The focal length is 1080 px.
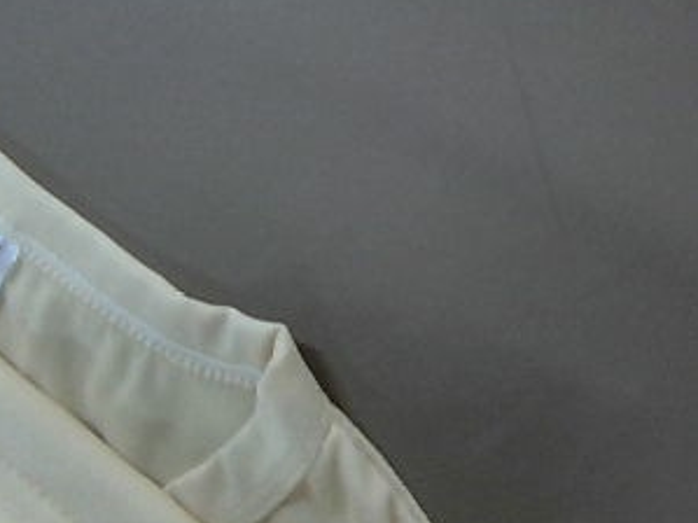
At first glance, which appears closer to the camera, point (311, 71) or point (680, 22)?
point (680, 22)

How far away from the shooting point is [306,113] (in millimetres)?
242

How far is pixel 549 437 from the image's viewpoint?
0.226 meters

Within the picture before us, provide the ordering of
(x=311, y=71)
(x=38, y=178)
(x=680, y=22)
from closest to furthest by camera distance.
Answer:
(x=680, y=22), (x=311, y=71), (x=38, y=178)

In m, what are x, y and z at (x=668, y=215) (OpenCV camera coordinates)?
(0.065, -0.009, 0.218)

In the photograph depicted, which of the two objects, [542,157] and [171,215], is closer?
[542,157]

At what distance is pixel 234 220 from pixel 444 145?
5.2cm

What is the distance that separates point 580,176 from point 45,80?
0.132 m

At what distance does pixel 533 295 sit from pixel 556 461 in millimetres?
34

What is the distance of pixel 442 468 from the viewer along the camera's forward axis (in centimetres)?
23.3

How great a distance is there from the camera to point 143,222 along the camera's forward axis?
0.836 ft

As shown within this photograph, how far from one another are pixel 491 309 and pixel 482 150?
1.33 inches

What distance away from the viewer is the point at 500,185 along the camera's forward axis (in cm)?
22.8

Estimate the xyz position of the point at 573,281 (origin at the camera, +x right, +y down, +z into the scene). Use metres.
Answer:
(0.046, 0.004, 0.224)

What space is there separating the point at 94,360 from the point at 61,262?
0.080 ft

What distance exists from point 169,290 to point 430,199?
0.209 feet

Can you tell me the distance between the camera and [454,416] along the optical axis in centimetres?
23.2

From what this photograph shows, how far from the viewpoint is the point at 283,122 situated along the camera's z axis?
0.244 m

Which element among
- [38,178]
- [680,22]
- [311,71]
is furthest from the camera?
[38,178]

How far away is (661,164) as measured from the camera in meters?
0.218

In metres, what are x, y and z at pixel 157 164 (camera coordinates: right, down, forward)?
(-0.045, -0.023, 0.254)

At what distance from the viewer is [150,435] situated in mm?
252

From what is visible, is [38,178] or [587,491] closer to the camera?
[587,491]
